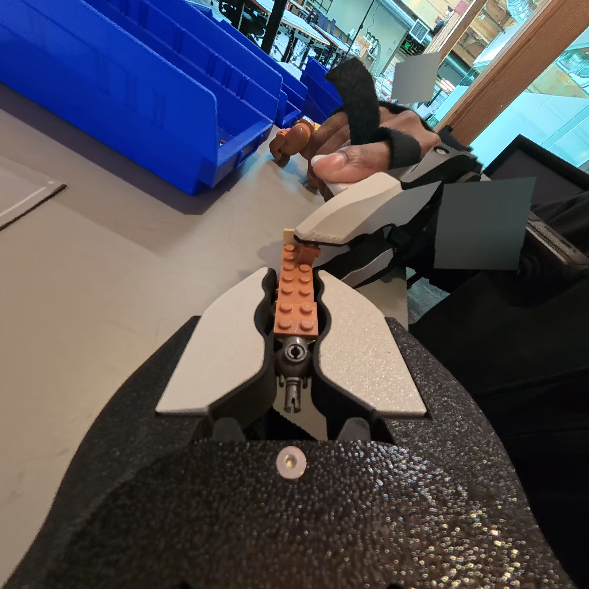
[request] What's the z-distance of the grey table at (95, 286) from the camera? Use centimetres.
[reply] 16.8 centimetres.
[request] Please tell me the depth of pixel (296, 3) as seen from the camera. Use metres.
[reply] 4.581 metres.
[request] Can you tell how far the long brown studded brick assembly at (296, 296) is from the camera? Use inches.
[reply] 4.3 inches.
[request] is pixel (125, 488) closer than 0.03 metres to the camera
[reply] No.
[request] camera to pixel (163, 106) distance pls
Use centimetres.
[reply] 20.1 centimetres.
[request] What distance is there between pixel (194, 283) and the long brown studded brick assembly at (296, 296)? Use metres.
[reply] 0.129 metres.
